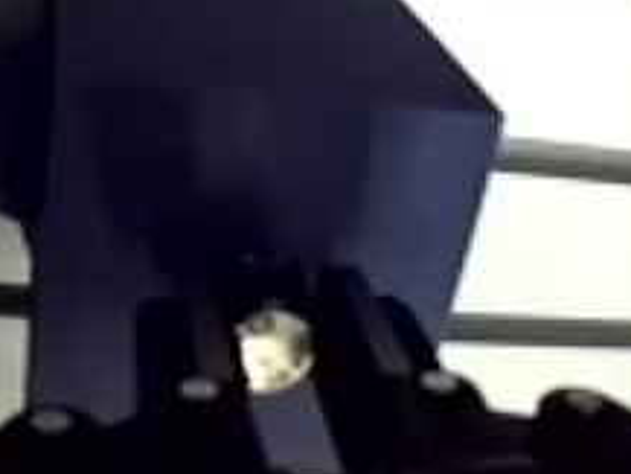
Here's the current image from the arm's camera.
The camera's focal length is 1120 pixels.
From the viewpoint of this photo, pixel (280, 423) is 20 centimetres away.
The range from the camera to pixel (242, 231) is 18 centimetres.
Measured from the camera, the closer of pixel (196, 289) and pixel (487, 347) is pixel (196, 289).
Straight-line distance, pixel (487, 347) to pixel (196, 289): 16 centimetres.
